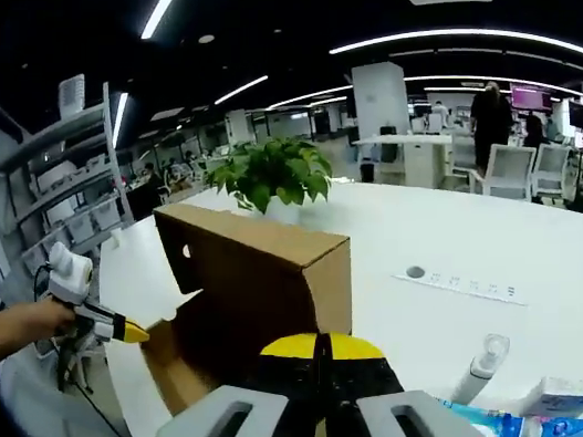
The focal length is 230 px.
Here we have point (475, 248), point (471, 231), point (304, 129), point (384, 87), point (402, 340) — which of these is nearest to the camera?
point (402, 340)

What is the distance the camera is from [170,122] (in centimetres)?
542.2

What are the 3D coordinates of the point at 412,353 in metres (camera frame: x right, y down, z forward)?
(0.167, 0.195, 0.262)

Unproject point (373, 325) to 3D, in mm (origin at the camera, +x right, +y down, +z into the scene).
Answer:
(129, 175, 335)

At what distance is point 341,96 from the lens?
17.645 feet

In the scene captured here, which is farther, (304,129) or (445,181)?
(304,129)

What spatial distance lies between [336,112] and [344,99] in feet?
1.387

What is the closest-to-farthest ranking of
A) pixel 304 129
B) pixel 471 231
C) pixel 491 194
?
pixel 471 231, pixel 491 194, pixel 304 129

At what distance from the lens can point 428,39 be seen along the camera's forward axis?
291.9 centimetres

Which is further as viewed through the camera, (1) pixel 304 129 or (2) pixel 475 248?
(1) pixel 304 129

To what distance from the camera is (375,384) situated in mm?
60

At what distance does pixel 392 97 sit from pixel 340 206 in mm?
5094

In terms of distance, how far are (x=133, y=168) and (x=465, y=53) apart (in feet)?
27.819

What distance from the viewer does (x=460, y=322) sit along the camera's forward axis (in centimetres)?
27.6

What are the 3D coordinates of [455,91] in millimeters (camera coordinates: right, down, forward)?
(4242, -3513, 4461)

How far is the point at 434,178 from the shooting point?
2.688 meters

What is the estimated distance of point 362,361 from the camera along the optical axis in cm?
7.7

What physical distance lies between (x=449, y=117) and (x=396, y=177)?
267.6 cm

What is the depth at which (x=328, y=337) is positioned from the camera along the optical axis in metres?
0.101

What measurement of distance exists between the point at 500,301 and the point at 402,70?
6464mm

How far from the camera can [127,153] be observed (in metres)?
4.959

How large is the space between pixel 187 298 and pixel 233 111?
6.222 metres
